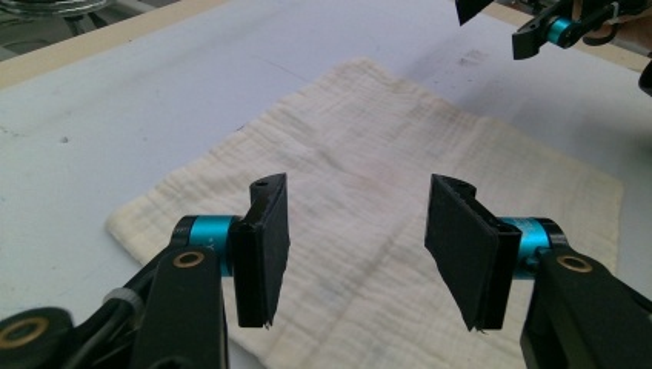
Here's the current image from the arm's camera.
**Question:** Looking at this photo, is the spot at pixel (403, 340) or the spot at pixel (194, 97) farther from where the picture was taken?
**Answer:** Of the spot at pixel (403, 340) and the spot at pixel (194, 97), the one with the larger depth is the spot at pixel (194, 97).

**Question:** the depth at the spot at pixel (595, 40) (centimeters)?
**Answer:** Measured from the camera, the spot at pixel (595, 40) is 28.8 centimetres away.

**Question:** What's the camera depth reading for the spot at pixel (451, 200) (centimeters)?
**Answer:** The depth of the spot at pixel (451, 200) is 9.0 centimetres.

